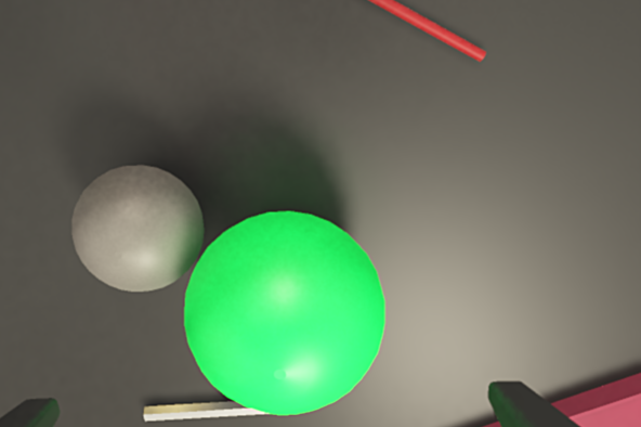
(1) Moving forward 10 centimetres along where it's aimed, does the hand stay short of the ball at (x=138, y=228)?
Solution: No
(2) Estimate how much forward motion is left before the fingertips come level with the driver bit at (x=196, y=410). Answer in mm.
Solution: Around 93 millimetres
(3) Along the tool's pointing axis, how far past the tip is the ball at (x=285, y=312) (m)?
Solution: Around 0.031 metres
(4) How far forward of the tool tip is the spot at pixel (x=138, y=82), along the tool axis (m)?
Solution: Around 0.091 metres
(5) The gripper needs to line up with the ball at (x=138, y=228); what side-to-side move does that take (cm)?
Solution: Left by 4.2 centimetres
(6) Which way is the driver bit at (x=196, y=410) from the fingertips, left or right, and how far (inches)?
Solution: Left by 1.6 inches
